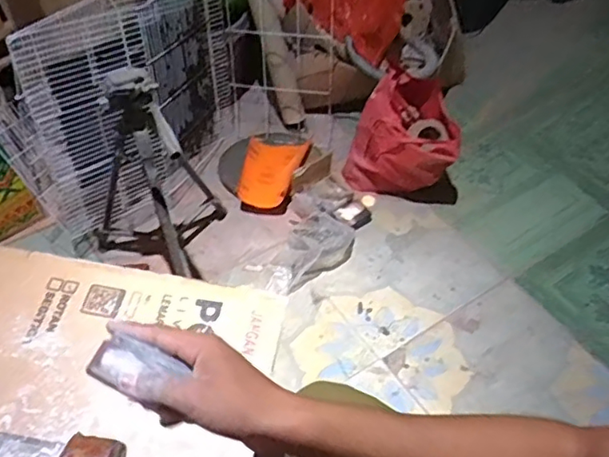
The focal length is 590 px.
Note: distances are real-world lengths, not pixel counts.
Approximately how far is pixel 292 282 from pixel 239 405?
968 millimetres

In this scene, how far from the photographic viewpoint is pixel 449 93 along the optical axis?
6.150ft

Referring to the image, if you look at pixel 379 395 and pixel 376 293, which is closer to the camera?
pixel 379 395

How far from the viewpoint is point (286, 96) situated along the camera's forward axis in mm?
1649

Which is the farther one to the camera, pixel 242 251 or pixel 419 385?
pixel 242 251

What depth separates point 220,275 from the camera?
1414 millimetres

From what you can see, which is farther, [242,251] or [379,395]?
[242,251]

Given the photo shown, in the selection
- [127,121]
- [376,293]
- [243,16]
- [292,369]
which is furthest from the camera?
[243,16]

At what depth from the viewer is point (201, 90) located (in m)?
1.54

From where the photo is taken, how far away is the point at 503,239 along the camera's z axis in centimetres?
147.3

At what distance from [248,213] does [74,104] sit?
496 mm

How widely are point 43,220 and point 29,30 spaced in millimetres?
496

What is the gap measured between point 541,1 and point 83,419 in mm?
2271

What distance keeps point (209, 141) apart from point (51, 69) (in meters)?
0.50

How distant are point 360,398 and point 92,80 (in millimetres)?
884

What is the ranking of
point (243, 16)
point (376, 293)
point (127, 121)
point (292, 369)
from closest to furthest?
point (127, 121) → point (292, 369) → point (376, 293) → point (243, 16)

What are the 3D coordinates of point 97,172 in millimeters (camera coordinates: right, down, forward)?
(-461, -123, 1311)

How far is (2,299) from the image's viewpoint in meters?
0.83

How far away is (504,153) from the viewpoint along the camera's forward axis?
66.33 inches

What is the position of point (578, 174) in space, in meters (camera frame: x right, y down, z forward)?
(0.758, -0.148, 1.637)

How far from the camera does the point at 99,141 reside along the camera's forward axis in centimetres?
127.5

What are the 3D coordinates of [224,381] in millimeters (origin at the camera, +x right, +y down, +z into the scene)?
(-59, 113, 425)

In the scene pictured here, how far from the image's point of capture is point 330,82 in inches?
63.39
